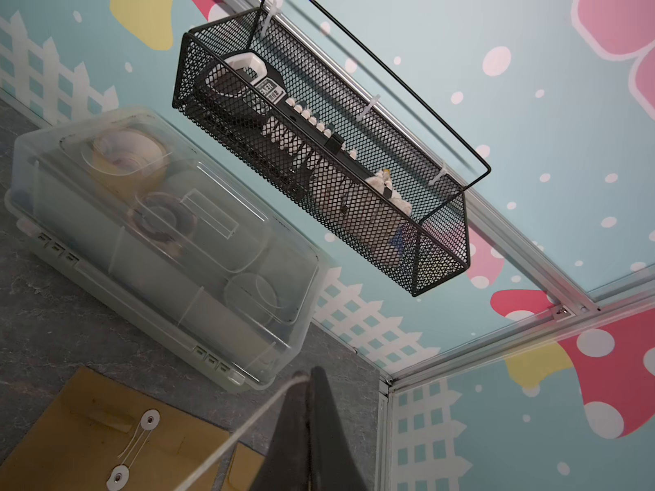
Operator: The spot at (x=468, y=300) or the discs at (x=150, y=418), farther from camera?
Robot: The spot at (x=468, y=300)
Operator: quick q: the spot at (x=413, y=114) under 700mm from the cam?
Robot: Yes
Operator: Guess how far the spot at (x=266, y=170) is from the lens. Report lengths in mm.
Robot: 312mm
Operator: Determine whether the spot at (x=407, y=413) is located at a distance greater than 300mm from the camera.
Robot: Yes
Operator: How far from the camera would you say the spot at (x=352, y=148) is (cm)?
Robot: 42.5cm
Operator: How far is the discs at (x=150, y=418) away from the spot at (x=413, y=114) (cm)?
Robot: 56.6cm
